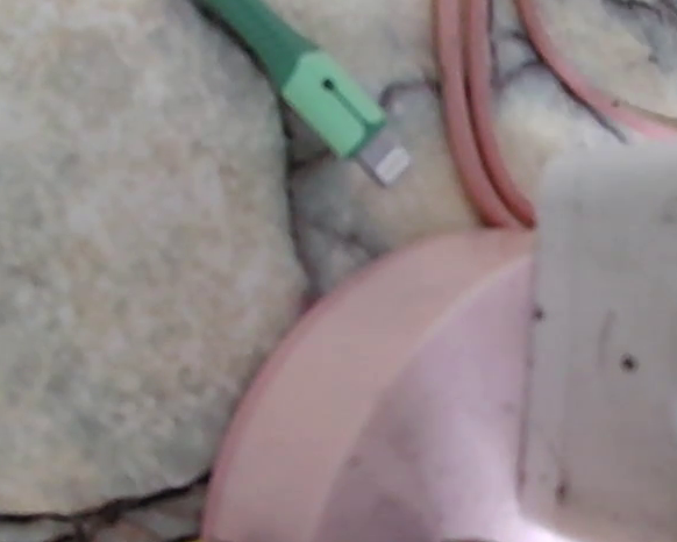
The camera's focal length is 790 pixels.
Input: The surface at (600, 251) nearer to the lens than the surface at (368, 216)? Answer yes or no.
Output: Yes.
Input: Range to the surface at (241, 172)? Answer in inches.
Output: 4.4 in.
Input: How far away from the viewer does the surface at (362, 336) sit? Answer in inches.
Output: 3.9 in.
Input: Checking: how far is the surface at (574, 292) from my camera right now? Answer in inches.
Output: 3.5 in.
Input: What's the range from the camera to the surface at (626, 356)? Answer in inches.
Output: 3.2 in.
